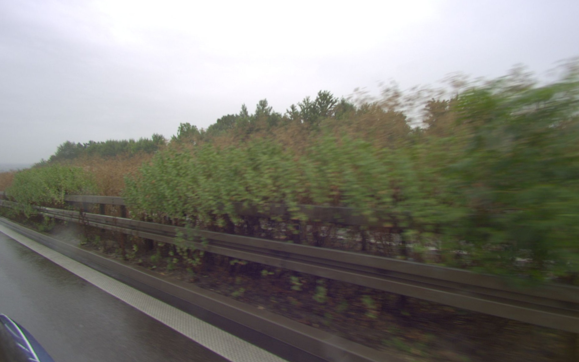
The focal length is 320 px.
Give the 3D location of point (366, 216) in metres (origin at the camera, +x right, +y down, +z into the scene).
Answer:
(0.73, 0.33, 3.06)

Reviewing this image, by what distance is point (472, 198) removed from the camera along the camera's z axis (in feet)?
8.11

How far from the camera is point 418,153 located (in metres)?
3.10

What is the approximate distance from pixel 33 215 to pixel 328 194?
12.8 metres

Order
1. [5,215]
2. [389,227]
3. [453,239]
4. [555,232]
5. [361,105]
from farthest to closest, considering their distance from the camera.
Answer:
1. [5,215]
2. [361,105]
3. [389,227]
4. [453,239]
5. [555,232]

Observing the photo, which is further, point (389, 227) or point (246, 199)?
point (246, 199)

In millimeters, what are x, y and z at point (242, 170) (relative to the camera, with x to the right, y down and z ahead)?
(-630, -134, 4211)

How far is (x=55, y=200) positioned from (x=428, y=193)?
1140cm

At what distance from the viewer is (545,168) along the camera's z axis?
2106mm

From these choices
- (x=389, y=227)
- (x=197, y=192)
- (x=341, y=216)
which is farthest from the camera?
(x=197, y=192)

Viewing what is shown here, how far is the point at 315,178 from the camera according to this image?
332 cm

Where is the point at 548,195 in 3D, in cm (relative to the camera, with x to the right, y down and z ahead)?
(169, 9, 214)

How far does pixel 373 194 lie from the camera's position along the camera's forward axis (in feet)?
9.33

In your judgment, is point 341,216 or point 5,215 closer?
point 341,216

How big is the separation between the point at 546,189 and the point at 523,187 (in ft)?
0.83

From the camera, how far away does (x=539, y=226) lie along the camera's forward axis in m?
2.16

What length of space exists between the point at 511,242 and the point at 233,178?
3.14 meters

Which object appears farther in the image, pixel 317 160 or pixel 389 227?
pixel 317 160

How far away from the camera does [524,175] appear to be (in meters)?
2.29

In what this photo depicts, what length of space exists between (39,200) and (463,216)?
1309 cm

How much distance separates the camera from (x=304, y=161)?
354cm

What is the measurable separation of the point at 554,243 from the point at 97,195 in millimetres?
10575

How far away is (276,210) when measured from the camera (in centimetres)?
379
